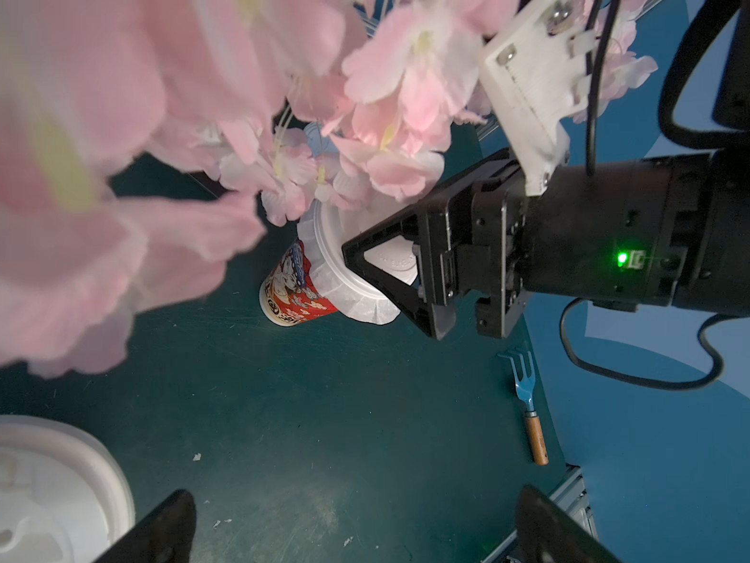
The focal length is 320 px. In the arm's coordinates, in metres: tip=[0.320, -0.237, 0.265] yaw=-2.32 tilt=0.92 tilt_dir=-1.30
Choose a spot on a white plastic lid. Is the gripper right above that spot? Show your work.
White plastic lid: pixel (18, 494)
Spot straight below the gripper: (202, 432)
Gap right in the image ≈ -0.088 m
Gap up in the image ≈ -0.005 m
Image right, in the arm's axes = (cos(yaw), sin(yaw)) = (cos(-2.32), sin(-2.32)) = (-0.681, -0.732)
Image up, in the arm's axes = (-sin(yaw), cos(yaw)) = (0.732, -0.681)
Move = gap right × image right + gap up × image up = -0.088 × (-0.681, -0.732) + (-0.005) × (0.732, -0.681) = (0.056, 0.068) m
Target = tip + move = (0.320, -0.237) + (0.056, 0.068) = (0.376, -0.169) m
Length of the move = √(0.056² + 0.068²) = 0.088 m
Lined up (within 0.02 m)? 0.088 ≥ 0.02, so no
